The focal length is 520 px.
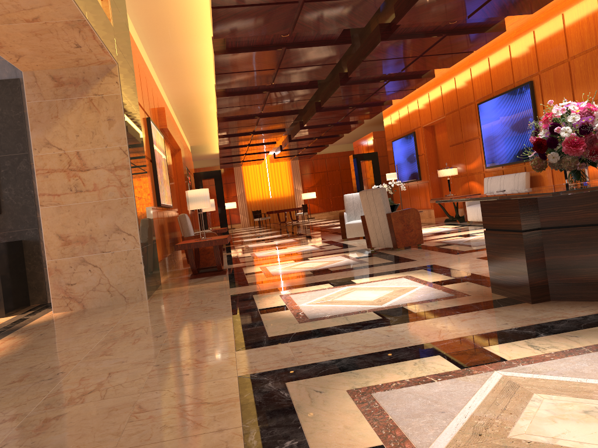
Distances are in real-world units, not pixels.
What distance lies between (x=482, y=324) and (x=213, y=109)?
1407cm

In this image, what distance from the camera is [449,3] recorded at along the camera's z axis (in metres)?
6.93

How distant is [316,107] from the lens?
550 inches

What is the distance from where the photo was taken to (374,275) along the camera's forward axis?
5614 millimetres

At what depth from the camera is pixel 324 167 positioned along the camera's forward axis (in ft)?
102

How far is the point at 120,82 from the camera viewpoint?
595 cm

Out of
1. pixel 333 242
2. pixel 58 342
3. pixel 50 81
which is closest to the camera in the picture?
pixel 58 342

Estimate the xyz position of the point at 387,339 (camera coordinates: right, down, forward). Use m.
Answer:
(0.52, 0.81, 3.07)

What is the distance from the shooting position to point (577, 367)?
225 cm

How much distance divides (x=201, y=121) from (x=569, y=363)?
16.7m

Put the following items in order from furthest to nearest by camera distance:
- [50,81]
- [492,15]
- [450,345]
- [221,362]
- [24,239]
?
[492,15] > [24,239] > [50,81] > [221,362] > [450,345]

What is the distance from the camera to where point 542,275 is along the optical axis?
3471mm

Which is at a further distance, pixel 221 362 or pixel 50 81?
pixel 50 81

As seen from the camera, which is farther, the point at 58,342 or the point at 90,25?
the point at 90,25

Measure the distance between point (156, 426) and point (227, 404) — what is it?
0.32 metres

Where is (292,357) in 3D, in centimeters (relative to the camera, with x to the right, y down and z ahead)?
(-4, 88, 294)

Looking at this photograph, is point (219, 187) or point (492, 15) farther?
point (219, 187)

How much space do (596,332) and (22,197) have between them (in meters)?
6.60

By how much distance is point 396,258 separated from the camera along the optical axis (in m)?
6.76

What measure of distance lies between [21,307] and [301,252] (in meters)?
4.55

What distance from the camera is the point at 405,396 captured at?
2.17 meters

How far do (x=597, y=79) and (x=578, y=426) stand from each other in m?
7.66

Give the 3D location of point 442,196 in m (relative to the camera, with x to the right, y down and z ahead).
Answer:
(4.11, -0.20, 14.82)
